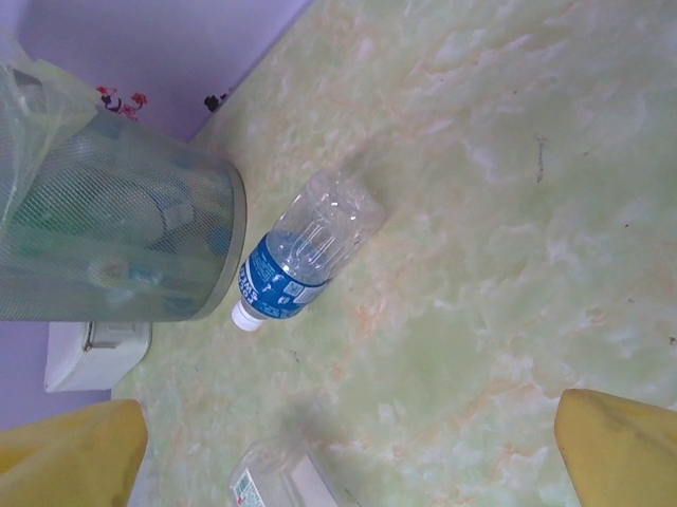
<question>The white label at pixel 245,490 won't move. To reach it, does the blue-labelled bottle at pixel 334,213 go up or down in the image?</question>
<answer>down</answer>
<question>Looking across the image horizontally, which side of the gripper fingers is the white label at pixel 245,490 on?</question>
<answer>left</answer>
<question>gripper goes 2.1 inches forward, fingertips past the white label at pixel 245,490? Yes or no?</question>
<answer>no</answer>
